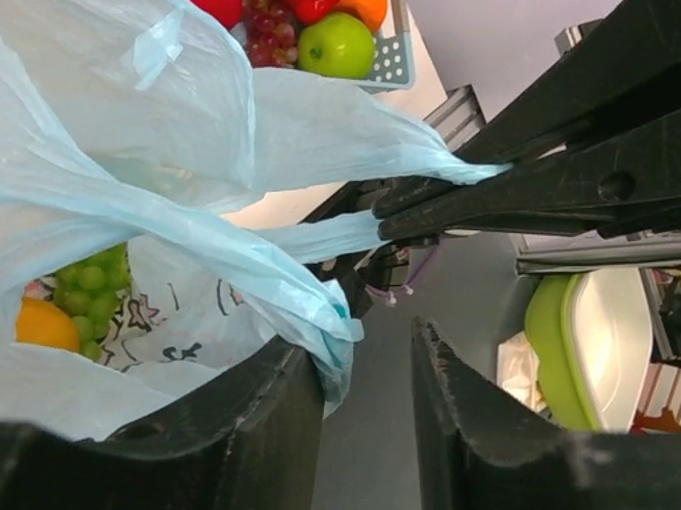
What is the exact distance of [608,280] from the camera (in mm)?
1046

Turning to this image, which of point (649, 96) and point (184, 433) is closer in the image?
point (184, 433)

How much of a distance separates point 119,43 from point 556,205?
14.1 centimetres

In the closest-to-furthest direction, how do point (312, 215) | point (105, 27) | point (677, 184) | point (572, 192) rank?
point (677, 184) → point (572, 192) → point (105, 27) → point (312, 215)

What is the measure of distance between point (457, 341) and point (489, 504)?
0.779 meters

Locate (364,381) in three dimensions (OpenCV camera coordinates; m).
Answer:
(0.030, 0.149, 0.680)

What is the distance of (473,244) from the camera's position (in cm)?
84.2

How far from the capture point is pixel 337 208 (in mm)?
639

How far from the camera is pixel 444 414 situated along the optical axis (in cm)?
8.2

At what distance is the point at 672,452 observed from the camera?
0.031 metres

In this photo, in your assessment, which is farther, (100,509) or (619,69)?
(619,69)

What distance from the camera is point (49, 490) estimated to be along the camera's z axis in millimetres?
37

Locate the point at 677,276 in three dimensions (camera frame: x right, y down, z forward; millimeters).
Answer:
(885, 56, 1438)

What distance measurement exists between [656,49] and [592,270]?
78.1 cm

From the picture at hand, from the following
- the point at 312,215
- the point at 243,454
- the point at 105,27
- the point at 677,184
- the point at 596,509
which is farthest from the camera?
the point at 312,215

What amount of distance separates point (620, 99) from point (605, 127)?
1.1 cm

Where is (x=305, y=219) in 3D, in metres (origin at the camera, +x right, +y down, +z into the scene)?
(-0.035, -0.038, 0.623)

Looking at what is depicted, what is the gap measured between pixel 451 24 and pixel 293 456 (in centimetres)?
81.4

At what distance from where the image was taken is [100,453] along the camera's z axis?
0.042 m

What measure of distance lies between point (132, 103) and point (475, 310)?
2.318ft

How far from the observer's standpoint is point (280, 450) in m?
0.088

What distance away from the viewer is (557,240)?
0.896m

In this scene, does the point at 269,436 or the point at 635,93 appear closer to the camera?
the point at 269,436
